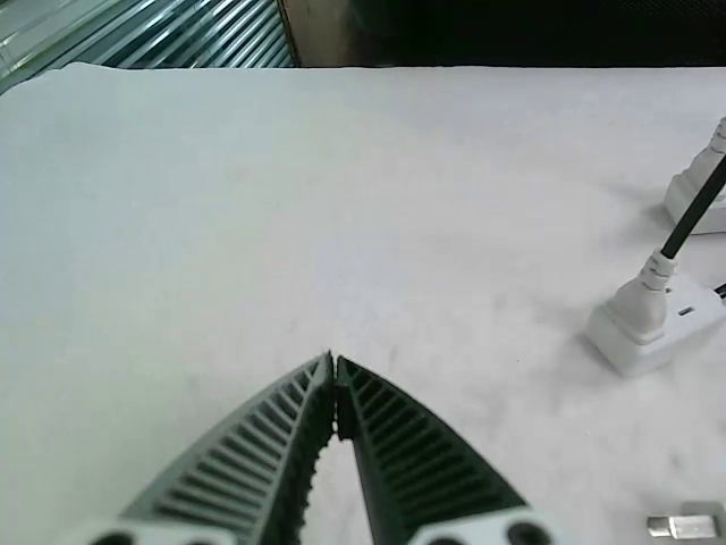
Prompt: depth of point 515,358
Response: About 8 inches.

Prompt: does point 673,114 exceed 20 inches in distance from the camera
Response: No.

Prompt: What's the camera's distance to point 111,500?
Response: About 7 inches.

Prompt: Distance of point 435,156 from the lens?
Response: About 11 inches.

Prompt: Next, the distance between point 111,500 and point 435,156.
Response: About 8 inches.

Prompt: What's the range from the camera to point 655,240?
Response: About 9 inches.

